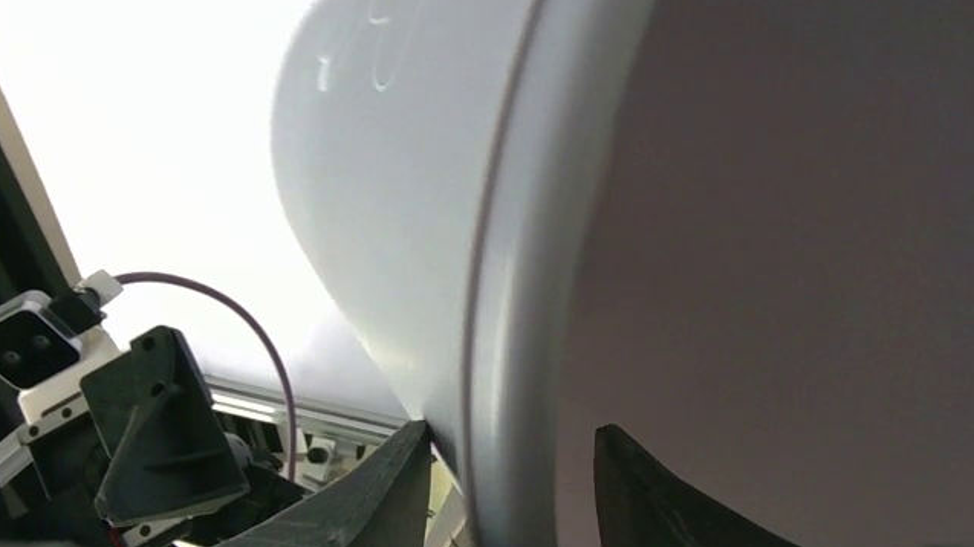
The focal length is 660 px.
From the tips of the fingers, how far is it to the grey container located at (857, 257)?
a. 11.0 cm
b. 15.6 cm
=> a.
